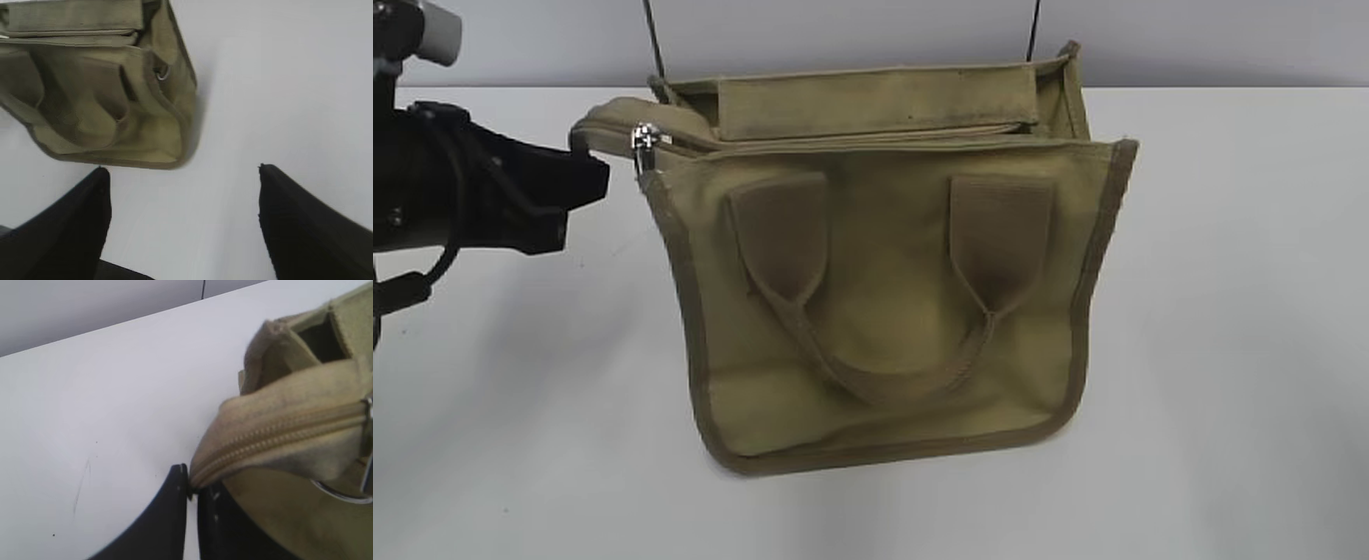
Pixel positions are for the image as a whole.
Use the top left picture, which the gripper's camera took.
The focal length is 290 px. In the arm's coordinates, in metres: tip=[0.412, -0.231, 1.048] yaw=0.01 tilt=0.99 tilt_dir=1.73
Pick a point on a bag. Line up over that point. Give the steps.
Bag: at (105, 87)
Going straight down, the gripper lands at: (229, 264)
Error right in the picture ≈ -0.109 m
Error up in the picture ≈ 0.163 m
Picture right, in the arm's axes = (cos(yaw), sin(yaw)) = (cos(0.01), sin(0.01)) = (1.000, 0.010)
Picture up, in the arm's axes = (-sin(yaw), cos(yaw)) = (-0.010, 1.000)
Move = error right × picture right + error up × picture up = -0.109 × (1.000, 0.010) + 0.163 × (-0.010, 1.000) = (-0.111, 0.162) m
New position = tip + move = (0.412, -0.231) + (-0.111, 0.162) = (0.301, -0.069) m
Length of the move = √((-0.111)² + 0.162²) = 0.196 m
Already lined up (within 0.02 m)? 0.196 ≥ 0.02, so no
